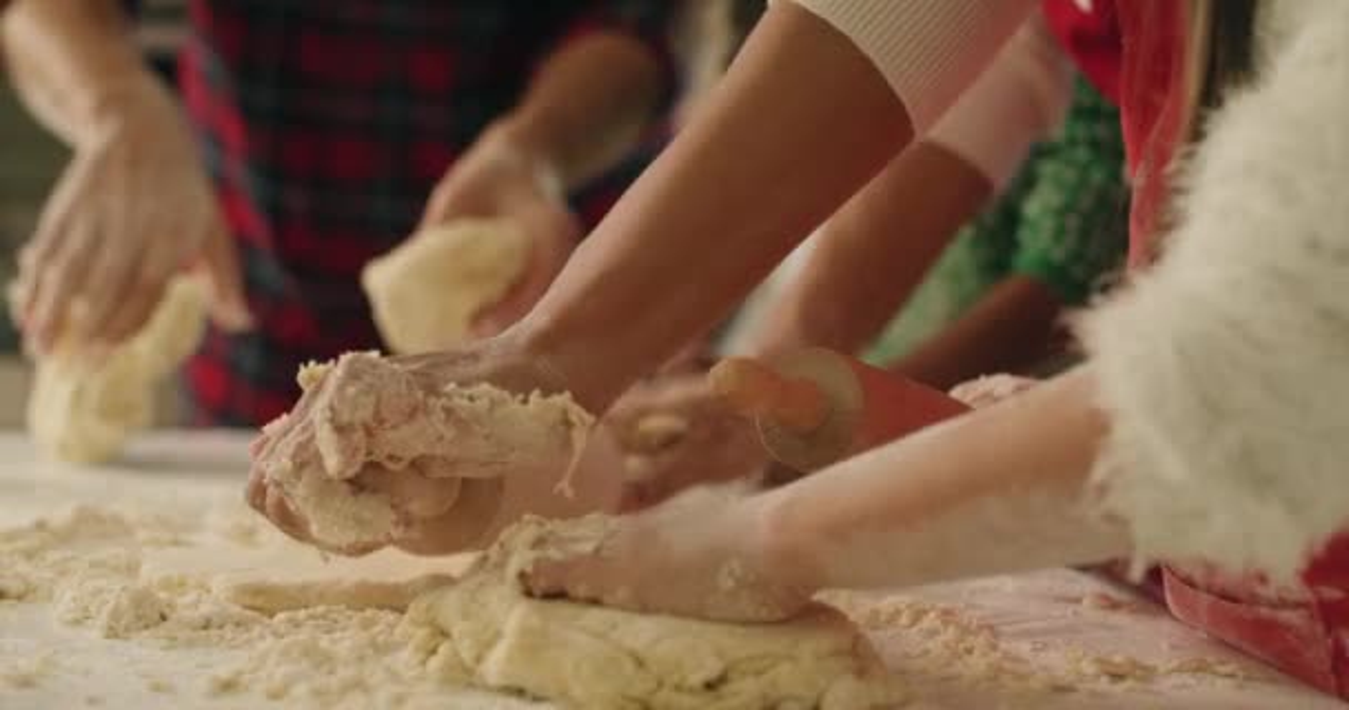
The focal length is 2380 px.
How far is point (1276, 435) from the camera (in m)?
1.005
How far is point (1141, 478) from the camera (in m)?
1.021
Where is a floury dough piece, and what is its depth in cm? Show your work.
Position in the image: (409, 442)
Edges: (262, 464), (582, 411)
Apparent span = √((582 − 262)² + (464 − 411)²) = 324 px
True span ≈ 16.2 cm
Depth = focal length × true span / apparent span = 2380 × 16.2 / 324 = 119.0 cm
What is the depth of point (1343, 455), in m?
1.011
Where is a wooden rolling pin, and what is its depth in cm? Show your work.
Position in the image: (826, 404)
Edges: (713, 391), (964, 411)
Apparent span = √((964 − 713)² + (411 − 391)²) = 252 px
True span ≈ 13.0 cm
Depth = focal length × true span / apparent span = 2380 × 13.0 / 252 = 122.8 cm
